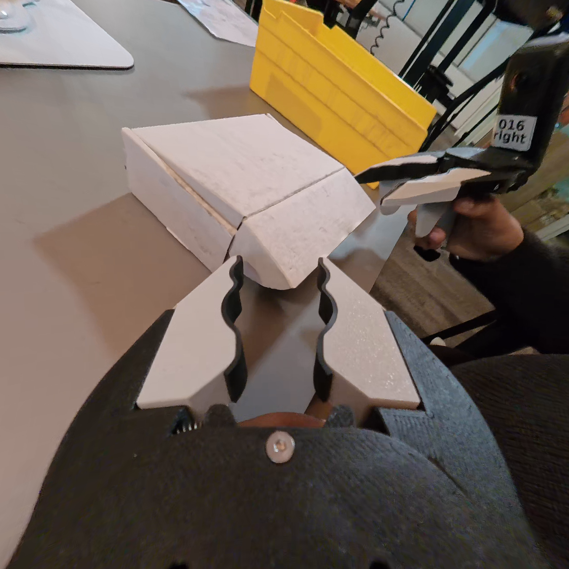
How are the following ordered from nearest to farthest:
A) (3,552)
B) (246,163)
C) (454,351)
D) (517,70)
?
(3,552) → (246,163) → (517,70) → (454,351)

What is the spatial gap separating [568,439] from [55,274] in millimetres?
359

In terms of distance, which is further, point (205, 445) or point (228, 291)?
point (228, 291)

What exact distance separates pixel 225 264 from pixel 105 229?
11.5 centimetres

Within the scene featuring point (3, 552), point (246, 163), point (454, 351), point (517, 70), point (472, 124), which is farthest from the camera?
point (472, 124)

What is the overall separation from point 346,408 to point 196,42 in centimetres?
56.6

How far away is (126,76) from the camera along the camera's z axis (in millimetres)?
271

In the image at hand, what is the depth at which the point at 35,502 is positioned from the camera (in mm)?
100

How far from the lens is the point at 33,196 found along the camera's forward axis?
0.163 m

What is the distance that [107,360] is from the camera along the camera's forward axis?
0.443 ft

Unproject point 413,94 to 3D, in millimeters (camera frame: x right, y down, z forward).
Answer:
(238, -351, 442)

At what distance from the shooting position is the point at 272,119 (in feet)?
0.796

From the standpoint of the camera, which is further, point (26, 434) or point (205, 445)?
point (26, 434)

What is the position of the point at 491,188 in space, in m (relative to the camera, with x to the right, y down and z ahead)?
(0.181, -0.084, 0.208)

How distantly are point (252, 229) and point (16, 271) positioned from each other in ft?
0.451

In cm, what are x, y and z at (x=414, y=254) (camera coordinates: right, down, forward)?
(101.2, -23.6, 185.8)

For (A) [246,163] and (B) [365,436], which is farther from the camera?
(A) [246,163]

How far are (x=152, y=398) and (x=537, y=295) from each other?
437mm

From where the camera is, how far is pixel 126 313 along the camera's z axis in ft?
0.495

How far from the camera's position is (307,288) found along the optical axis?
0.744ft

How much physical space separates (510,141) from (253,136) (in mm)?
253

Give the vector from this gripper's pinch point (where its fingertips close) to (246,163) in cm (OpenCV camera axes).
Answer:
(-2.8, -7.6, 2.5)

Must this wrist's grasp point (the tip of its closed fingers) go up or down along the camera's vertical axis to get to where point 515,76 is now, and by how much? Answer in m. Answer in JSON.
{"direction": "up", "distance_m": 0.166}

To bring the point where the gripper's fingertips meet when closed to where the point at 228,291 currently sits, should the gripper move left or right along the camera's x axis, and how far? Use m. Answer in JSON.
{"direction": "left", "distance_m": 0.024}

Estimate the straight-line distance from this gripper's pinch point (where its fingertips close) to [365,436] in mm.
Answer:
113

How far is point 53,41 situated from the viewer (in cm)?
24.3

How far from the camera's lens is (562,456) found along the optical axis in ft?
0.532
